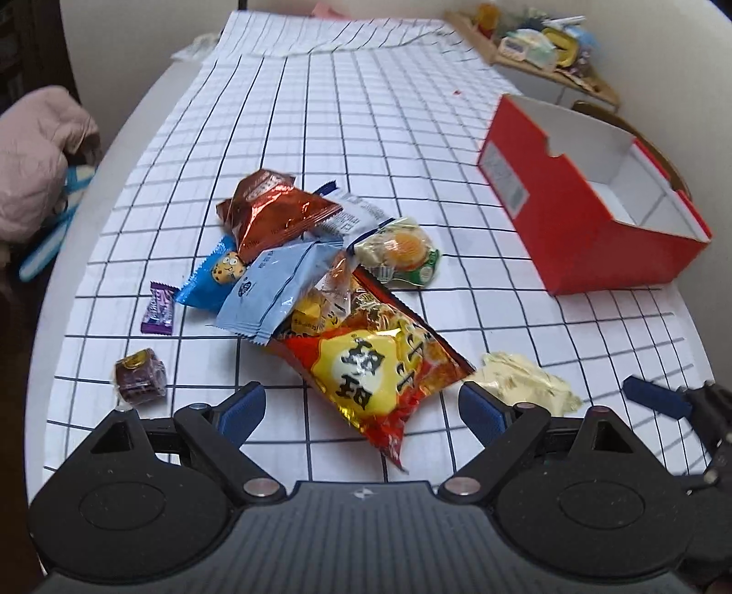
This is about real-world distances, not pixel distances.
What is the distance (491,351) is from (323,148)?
29.2cm

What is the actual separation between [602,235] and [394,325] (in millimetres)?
190

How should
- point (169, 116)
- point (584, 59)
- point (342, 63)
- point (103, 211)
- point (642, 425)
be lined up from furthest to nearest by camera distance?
point (584, 59) > point (342, 63) > point (169, 116) > point (103, 211) > point (642, 425)

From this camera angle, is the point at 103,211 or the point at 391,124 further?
the point at 391,124

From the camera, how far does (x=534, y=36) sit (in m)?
0.710

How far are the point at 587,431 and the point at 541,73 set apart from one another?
1.077 m

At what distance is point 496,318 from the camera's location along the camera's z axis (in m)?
0.276

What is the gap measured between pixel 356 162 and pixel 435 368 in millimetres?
263

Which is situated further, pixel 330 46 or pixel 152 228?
pixel 330 46

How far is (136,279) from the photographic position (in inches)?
9.89

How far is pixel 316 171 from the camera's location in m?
0.349

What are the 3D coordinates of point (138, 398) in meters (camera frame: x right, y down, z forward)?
(-0.149, 0.062, 0.186)

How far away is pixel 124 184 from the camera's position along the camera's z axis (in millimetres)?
313

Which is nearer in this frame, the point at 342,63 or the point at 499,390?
the point at 499,390

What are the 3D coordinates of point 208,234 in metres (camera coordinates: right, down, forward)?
(-0.141, -0.064, 0.286)

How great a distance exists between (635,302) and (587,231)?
0.552 feet

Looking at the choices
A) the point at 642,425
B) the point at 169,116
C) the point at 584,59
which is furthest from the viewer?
the point at 584,59

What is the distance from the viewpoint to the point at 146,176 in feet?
1.059

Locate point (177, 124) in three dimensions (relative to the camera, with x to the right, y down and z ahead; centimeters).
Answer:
(-26.7, -25.9, 38.8)

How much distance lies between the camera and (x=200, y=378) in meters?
0.218

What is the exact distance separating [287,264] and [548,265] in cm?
24.5

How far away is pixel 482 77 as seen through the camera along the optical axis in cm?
63.0

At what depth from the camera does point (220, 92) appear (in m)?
0.448
